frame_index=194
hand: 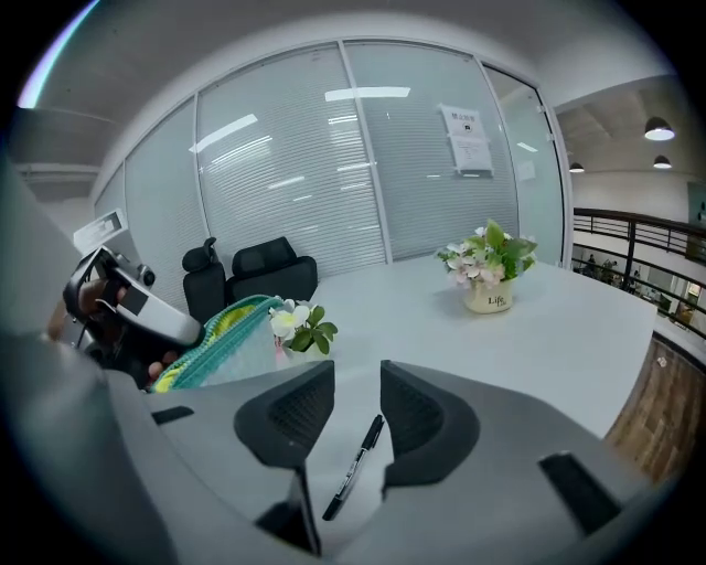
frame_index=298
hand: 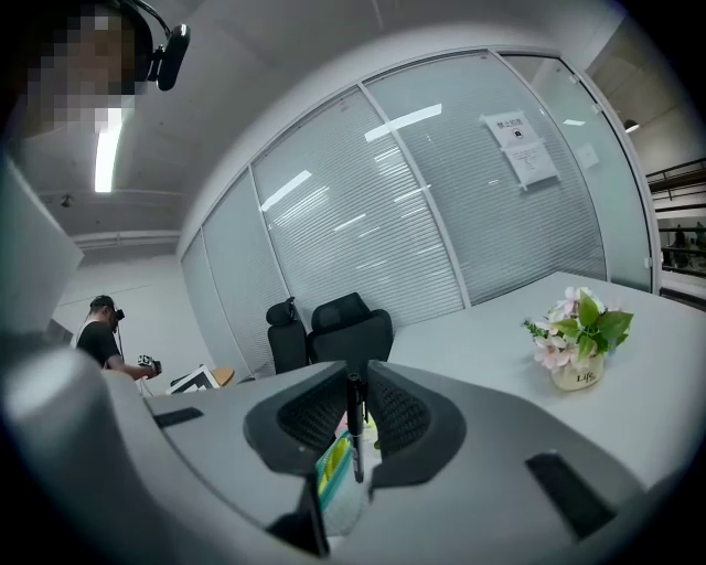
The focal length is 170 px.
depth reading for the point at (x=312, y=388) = 7.3 cm
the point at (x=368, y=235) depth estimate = 92.9 cm
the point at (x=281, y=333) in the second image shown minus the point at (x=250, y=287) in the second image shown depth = -31.1 cm
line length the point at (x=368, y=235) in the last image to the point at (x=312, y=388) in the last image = 91.7 cm
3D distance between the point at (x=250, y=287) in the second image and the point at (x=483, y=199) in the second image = 182.1 cm
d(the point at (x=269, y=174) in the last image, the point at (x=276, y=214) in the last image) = 35.7 cm
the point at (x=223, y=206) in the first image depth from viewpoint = 82.1 cm
